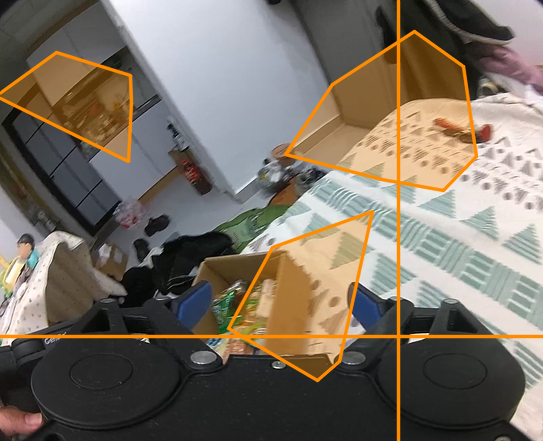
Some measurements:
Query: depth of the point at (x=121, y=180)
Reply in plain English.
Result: Somewhere near 207.1 cm.
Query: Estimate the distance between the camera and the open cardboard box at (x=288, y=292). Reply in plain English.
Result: It's roughly 30.2 cm from the lens.
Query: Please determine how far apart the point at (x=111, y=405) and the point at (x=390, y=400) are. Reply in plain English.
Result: They're about 5.8 cm apart.
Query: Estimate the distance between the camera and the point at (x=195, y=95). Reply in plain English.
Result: Approximately 111.0 cm.
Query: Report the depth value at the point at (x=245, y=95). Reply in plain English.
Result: It's about 124.5 cm away.
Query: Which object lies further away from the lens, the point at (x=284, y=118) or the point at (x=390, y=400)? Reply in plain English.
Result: That would be the point at (x=284, y=118).
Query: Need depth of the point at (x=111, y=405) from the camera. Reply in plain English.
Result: Looks like 3.2 cm.
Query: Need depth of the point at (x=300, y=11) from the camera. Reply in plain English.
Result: Approximately 112.0 cm.
